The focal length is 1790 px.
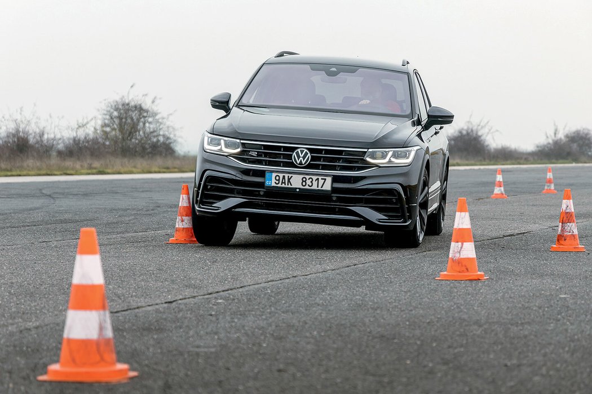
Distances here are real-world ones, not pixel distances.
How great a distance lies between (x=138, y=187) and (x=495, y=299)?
31608 mm

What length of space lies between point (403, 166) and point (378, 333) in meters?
7.14

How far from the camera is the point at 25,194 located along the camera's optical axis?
36.9 metres

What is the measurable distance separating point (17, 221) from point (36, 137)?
4388 centimetres

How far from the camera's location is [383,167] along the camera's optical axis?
16331 mm

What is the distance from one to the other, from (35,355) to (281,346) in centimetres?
120

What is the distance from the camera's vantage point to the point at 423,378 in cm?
761

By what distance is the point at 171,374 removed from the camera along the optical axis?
7.68 m

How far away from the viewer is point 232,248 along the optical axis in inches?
683

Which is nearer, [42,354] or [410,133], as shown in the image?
[42,354]

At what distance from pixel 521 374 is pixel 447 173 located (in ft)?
50.1

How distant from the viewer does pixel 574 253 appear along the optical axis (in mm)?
17278

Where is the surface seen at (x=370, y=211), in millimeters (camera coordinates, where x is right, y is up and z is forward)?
(680, -128, 16288)

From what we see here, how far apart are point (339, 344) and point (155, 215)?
17870 millimetres

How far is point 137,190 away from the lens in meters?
40.4

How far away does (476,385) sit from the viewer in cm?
742

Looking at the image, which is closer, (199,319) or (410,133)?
(199,319)

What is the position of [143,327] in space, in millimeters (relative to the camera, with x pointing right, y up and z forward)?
(-828, -707, 9710)

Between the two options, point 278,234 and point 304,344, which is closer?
point 304,344

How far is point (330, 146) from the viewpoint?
16.2m

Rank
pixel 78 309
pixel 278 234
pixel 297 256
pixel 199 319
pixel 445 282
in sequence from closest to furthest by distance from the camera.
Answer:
pixel 78 309 < pixel 199 319 < pixel 445 282 < pixel 297 256 < pixel 278 234

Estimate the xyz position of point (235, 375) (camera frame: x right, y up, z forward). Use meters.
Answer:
(-0.26, -0.76, 7.67)

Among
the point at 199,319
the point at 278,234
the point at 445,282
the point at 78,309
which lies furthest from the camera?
the point at 278,234
